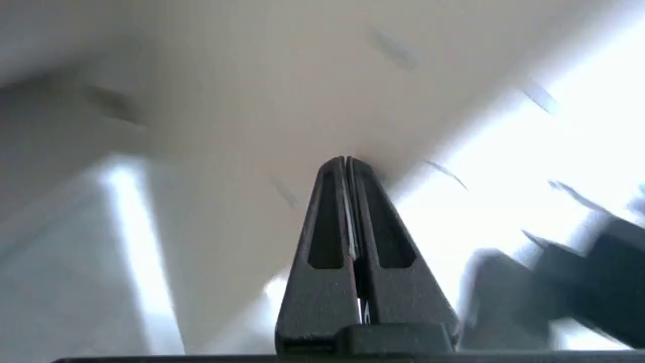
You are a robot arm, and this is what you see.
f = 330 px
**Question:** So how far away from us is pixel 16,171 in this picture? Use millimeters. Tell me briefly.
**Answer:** The photo places pixel 16,171 at a depth of 522 millimeters.

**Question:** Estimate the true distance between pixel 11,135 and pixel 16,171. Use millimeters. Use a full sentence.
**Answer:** The segment joining pixel 11,135 and pixel 16,171 has a length of 72 millimeters.

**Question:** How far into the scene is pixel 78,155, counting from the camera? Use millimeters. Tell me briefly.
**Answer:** The range from the camera to pixel 78,155 is 583 millimeters.

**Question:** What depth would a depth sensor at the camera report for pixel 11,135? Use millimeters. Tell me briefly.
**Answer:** The camera depth at pixel 11,135 is 544 millimeters.

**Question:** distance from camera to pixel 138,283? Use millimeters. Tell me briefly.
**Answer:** From the lens, pixel 138,283 is about 631 millimeters away.

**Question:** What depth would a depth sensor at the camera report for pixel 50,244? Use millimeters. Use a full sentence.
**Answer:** The estimated depth of pixel 50,244 from the camera is 594 millimeters.

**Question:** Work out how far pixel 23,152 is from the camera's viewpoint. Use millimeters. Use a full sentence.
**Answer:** As far as I can tell, pixel 23,152 is 539 millimeters from the camera.

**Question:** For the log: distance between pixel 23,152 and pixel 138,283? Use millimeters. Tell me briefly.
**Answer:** From pixel 23,152 to pixel 138,283 it is 299 millimeters.

